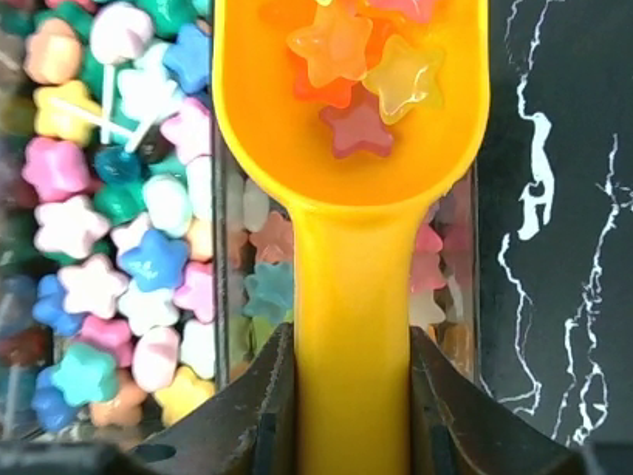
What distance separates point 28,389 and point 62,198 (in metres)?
0.073

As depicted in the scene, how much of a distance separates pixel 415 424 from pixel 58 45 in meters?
0.188

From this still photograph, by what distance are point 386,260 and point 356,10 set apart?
5.4 centimetres

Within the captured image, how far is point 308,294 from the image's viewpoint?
11.8 centimetres

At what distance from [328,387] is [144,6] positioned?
0.172 m

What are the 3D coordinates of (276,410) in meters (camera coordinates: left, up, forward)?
(0.006, -0.027, 0.095)

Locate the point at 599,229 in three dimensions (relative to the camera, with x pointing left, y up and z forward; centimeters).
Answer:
(-11.7, 0.3, 24.3)

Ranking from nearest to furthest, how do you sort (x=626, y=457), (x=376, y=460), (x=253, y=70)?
1. (x=626, y=457)
2. (x=376, y=460)
3. (x=253, y=70)

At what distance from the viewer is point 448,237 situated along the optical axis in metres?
0.233

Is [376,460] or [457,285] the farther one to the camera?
[457,285]

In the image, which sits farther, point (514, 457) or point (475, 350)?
point (475, 350)

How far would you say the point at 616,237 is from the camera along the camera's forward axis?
0.243 m

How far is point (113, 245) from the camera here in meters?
0.236

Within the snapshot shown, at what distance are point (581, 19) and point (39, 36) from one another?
0.692ft

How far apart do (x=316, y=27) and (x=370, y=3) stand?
0.012m

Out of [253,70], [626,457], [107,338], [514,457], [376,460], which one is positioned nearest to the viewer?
[626,457]

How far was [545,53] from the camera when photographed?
24.7 cm

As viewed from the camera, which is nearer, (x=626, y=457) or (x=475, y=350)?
(x=626, y=457)

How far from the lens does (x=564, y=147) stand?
0.804 ft

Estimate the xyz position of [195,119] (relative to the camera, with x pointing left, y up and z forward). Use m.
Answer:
(0.042, 0.041, 0.219)

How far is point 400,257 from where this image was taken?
11.8cm

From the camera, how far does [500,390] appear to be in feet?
0.793

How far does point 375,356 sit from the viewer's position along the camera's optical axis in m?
0.114
